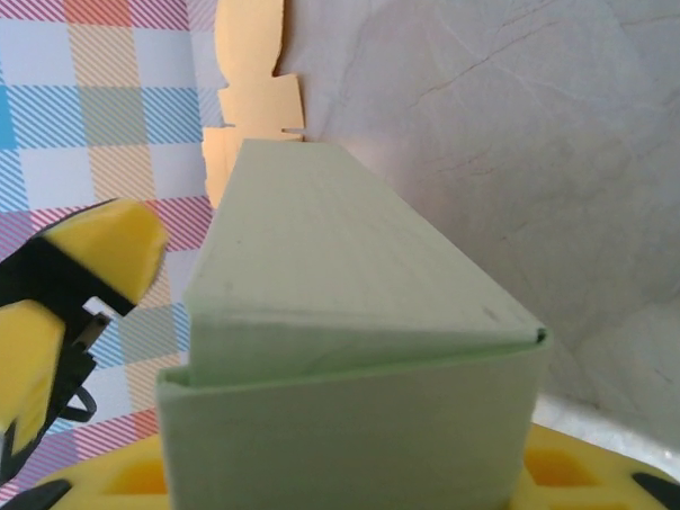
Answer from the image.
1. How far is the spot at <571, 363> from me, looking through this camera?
Roughly 0.134m
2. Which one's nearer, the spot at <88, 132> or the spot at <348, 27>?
The spot at <348, 27>
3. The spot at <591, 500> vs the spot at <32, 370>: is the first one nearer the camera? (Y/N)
Y
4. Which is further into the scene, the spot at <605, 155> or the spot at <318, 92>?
The spot at <318, 92>
